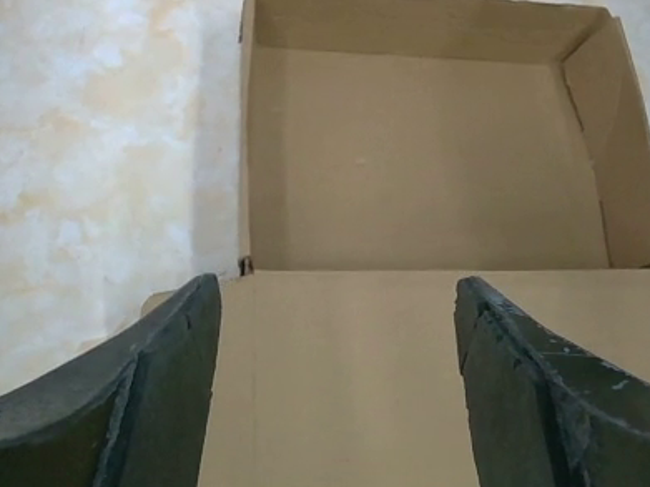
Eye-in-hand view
the box located at (438, 142) left or right of hand ... right
axial distance tip to the box located at (438, 142) (cm) ... 25.5
